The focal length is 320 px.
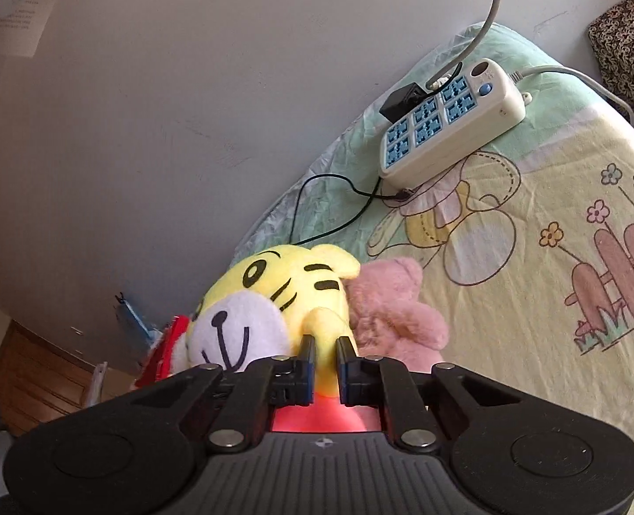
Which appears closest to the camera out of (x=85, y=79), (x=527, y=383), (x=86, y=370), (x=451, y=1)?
(x=527, y=383)

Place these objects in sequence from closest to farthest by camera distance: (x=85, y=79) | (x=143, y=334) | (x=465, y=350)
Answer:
(x=465, y=350)
(x=85, y=79)
(x=143, y=334)

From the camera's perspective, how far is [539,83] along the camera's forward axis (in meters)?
0.221

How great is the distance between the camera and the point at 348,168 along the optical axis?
490 millimetres

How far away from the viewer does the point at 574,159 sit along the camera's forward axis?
0.171 m

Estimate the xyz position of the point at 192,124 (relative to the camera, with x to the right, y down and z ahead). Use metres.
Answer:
(-0.250, -0.265, 0.585)

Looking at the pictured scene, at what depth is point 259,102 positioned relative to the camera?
542 millimetres

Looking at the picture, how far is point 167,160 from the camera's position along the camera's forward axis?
2.151 ft

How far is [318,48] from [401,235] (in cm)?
36.2

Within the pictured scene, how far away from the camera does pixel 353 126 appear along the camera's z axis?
20.26 inches

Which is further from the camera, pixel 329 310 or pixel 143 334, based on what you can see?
pixel 143 334

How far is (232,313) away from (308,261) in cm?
4.8

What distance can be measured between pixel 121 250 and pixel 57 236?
30.9cm

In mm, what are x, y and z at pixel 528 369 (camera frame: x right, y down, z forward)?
(117, 62, 147)

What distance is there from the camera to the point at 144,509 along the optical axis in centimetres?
3.4

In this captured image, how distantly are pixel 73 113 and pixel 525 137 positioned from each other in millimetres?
844

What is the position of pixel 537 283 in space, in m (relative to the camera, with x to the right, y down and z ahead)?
(0.134, 0.015, 0.167)

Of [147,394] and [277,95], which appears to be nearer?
[147,394]

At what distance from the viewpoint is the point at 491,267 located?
20.4cm

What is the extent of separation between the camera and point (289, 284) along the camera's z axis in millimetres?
161

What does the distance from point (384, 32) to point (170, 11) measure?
1.196ft

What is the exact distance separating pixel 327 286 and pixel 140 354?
1341 mm

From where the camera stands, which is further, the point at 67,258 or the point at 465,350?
the point at 67,258
